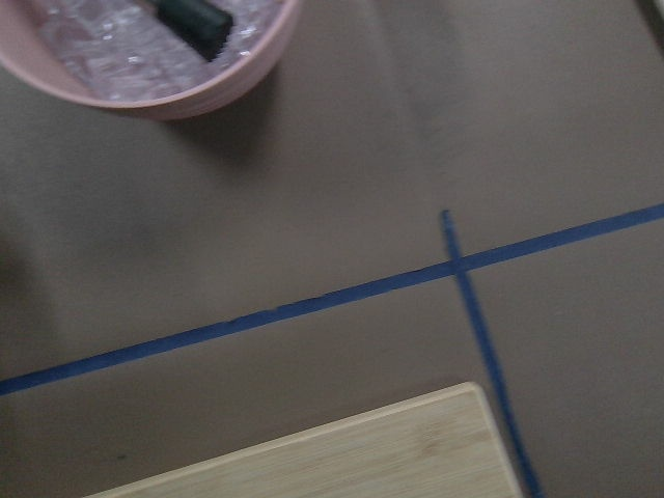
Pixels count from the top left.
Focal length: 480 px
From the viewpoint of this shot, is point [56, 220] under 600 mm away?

Yep.

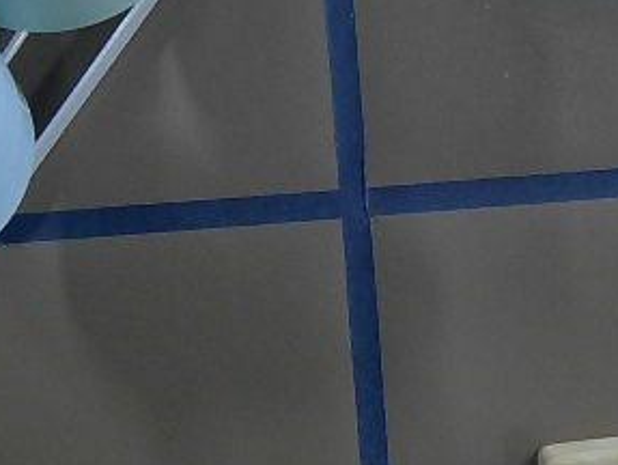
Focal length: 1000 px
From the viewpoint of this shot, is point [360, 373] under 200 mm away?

Nope.

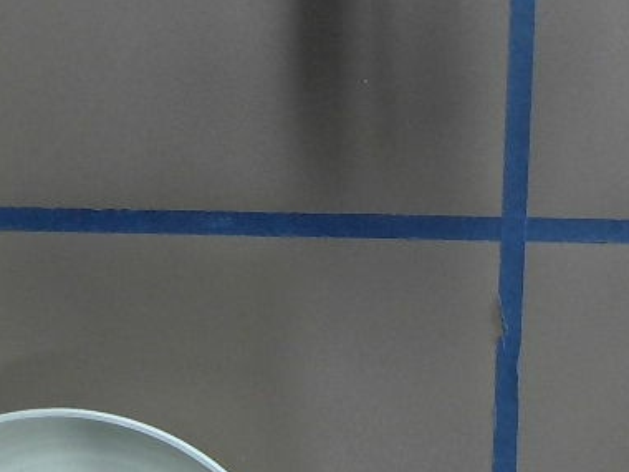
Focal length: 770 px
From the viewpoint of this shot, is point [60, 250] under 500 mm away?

Yep.

